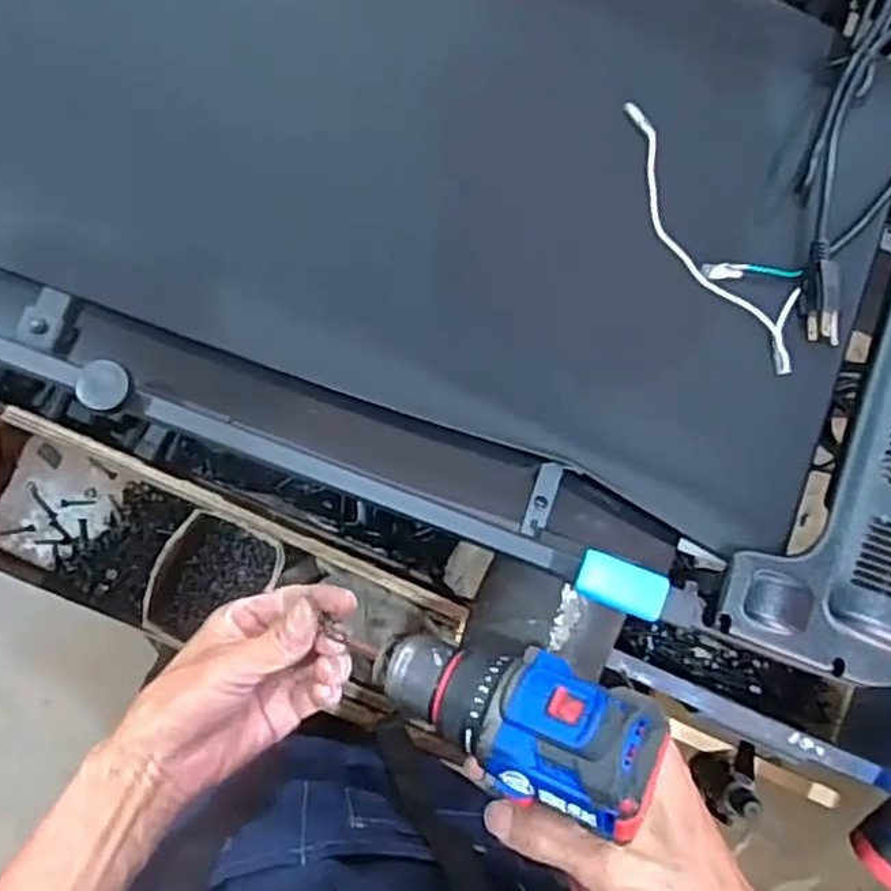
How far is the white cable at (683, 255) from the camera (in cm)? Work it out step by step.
Endpoints: (626, 103), (790, 373)
True span: about 21.7 cm
Apparent span = sqrt((790 - 626)^2 + (373 - 103)^2) = 316 px
Focal length: about 790 px
Depth = focal length * true span / apparent span = 790 * 21.7 / 316 = 54.2 cm
